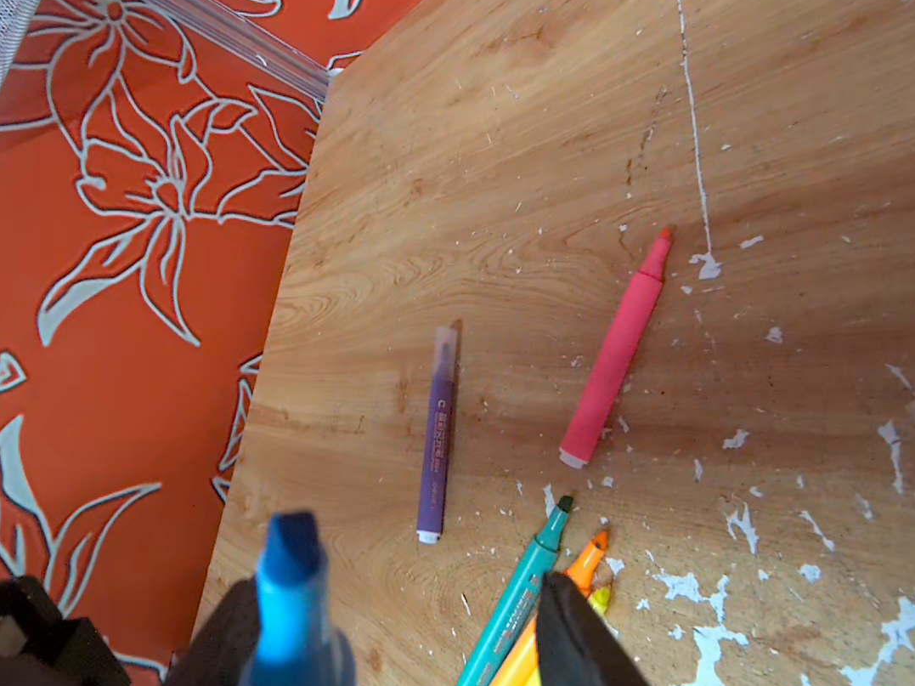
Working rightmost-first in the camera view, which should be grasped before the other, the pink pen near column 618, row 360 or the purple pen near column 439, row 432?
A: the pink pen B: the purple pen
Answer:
A: the pink pen
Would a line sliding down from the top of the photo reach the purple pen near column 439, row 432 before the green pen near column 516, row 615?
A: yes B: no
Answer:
A: yes
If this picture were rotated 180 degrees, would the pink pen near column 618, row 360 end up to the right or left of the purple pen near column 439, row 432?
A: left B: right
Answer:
A: left
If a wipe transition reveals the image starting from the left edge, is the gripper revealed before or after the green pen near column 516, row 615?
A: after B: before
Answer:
B: before
